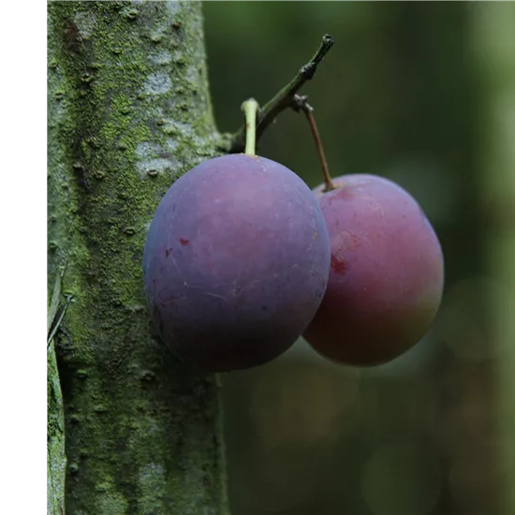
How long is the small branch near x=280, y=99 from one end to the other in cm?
3.3 cm
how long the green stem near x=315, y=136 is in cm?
2.2 cm
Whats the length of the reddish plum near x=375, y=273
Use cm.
4.3 cm
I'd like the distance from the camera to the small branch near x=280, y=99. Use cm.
23.1 cm
